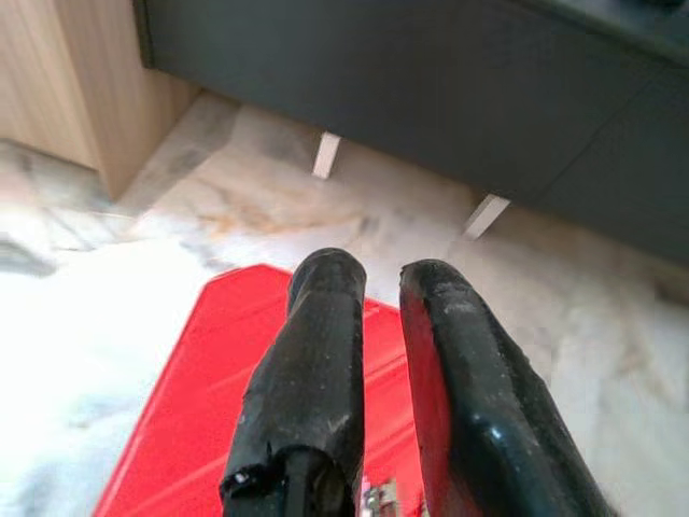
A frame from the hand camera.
Question: Quick one: depth of the point at 207,324?
A) 33.1 cm
B) 96.6 cm
C) 56.6 cm
Answer: A) 33.1 cm

Question: How far into the scene is the point at 211,121, counting from the camera?
A) 102.2 cm
B) 223.0 cm
C) 486.9 cm
Answer: A) 102.2 cm

Question: Is it the point at 676,437 or the point at 590,139 that's closer to the camera?
A) the point at 590,139
B) the point at 676,437
Answer: A) the point at 590,139

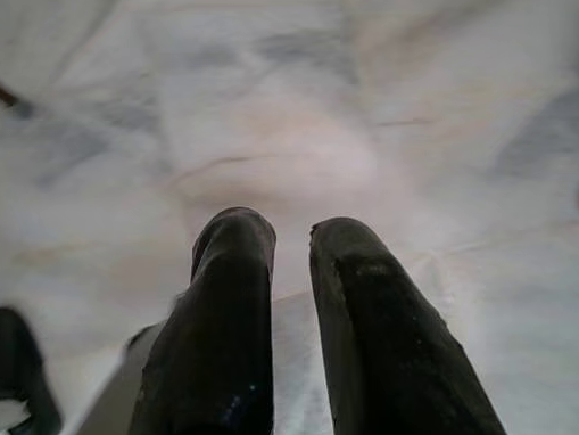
Question: Quick one: depth of the point at 68,386?
A) 63.2 cm
B) 120.6 cm
Answer: A) 63.2 cm

Question: How far into the scene is the point at 346,282, counting from the camera?
A) 6.8 cm
B) 4.4 cm
Answer: A) 6.8 cm

Question: Is it the point at 364,182 or the point at 256,218 that's closer to the camera?
A) the point at 256,218
B) the point at 364,182
Answer: A) the point at 256,218

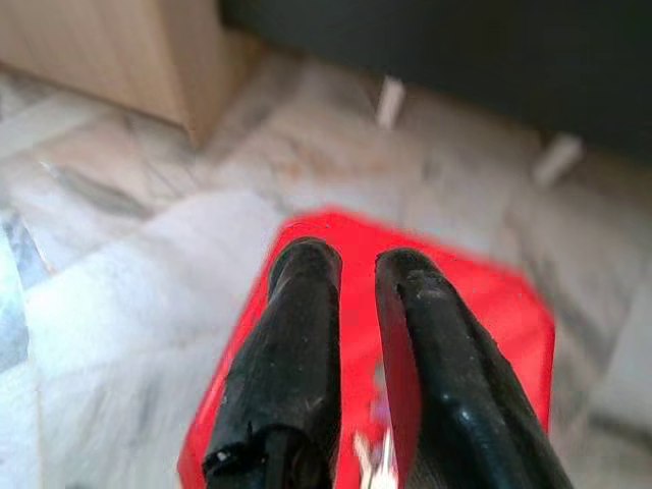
Question: Quick one: depth of the point at 583,272?
A) 85.6 cm
B) 52.7 cm
C) 139.2 cm
Answer: A) 85.6 cm

Question: How far into the scene is the point at 469,212, counting from the camera?
A) 89.2 cm
B) 56.7 cm
Answer: A) 89.2 cm

Question: Is it the point at 118,392 or the point at 247,49 that's closer to the camera?
A) the point at 247,49
B) the point at 118,392
Answer: B) the point at 118,392

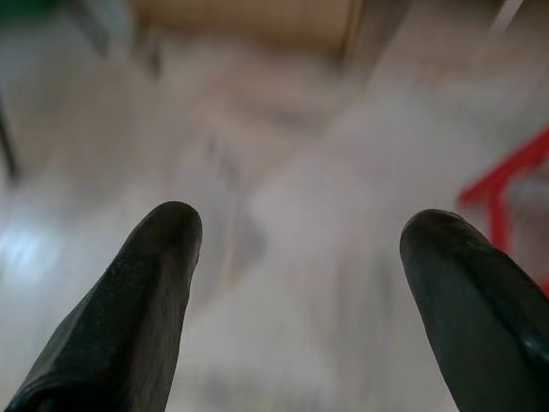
Question: Quick one: depth of the point at 145,185?
A) 83.0 cm
B) 39.4 cm
C) 174.8 cm
Answer: A) 83.0 cm

Question: How far into the scene is the point at 164,378, counting from the camera?
A) 3.4 cm
B) 7.4 cm
Answer: B) 7.4 cm

